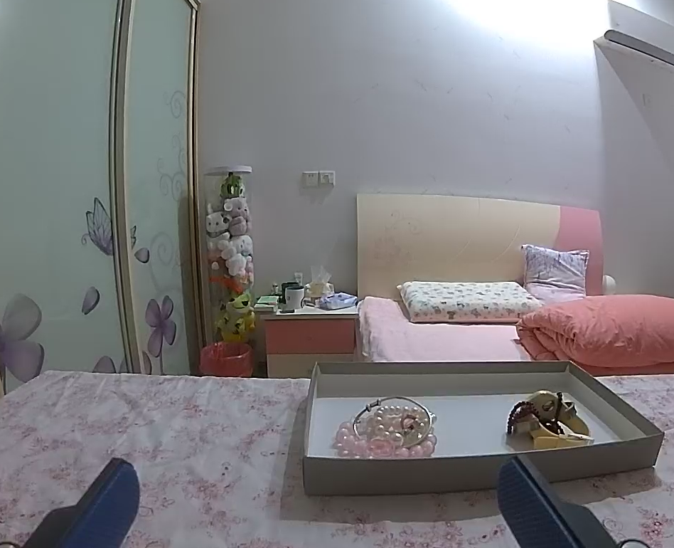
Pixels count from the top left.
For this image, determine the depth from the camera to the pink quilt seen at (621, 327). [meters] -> Approximately 1.18 m.
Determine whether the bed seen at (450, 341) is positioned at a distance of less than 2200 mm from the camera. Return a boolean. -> True
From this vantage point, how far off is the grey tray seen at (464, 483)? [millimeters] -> Approximately 294 mm.
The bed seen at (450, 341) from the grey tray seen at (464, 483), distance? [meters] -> Approximately 1.42 m.
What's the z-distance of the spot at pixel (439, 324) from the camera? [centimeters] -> Approximately 188 cm.
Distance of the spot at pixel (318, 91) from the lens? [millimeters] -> Approximately 2297 mm.
